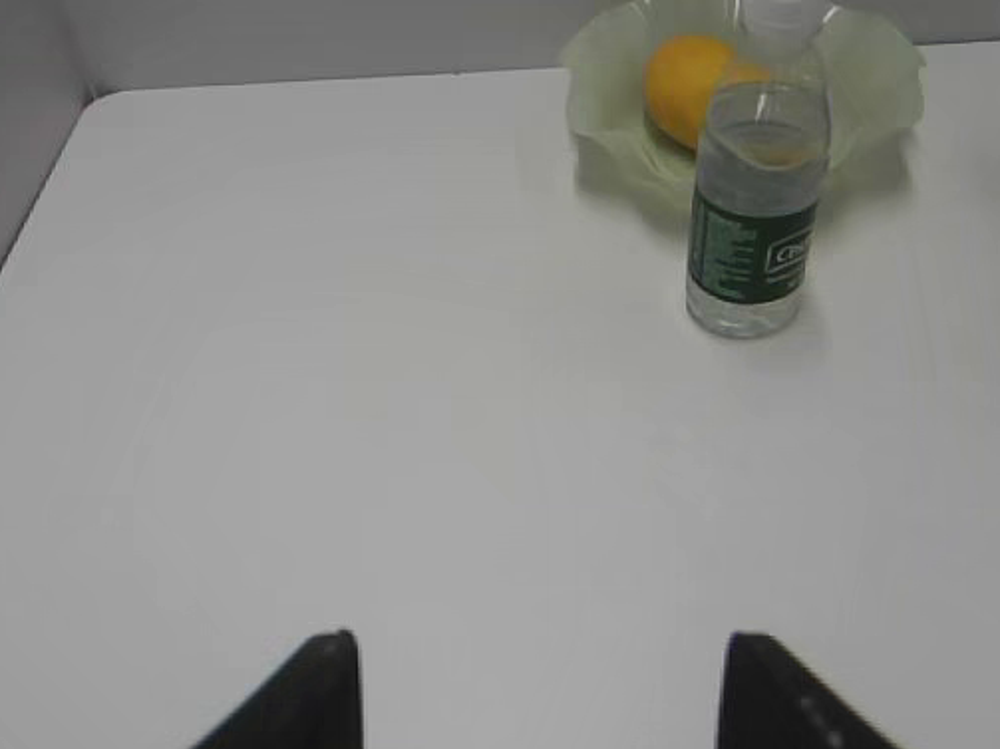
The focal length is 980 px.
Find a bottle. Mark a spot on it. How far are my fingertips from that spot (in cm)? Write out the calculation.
Where the fingertips would meet: pixel (533, 701), depth ≈ 12.0 cm
Bottle: pixel (764, 140), depth ≈ 42.6 cm
Forward = object depth - fingertip depth = 42.6 - 12.0 = 30.6 cm
Right of the fingertips ≈ 10.6 cm
Down from the fingertips ≈ -16.4 cm
Total distance = √(forward² + right² + down²) = √(30.6² + 10.6² + (-16.4)²) = 36.3 cm
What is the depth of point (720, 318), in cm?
49.5
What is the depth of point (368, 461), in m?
0.460
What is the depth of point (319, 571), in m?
0.421
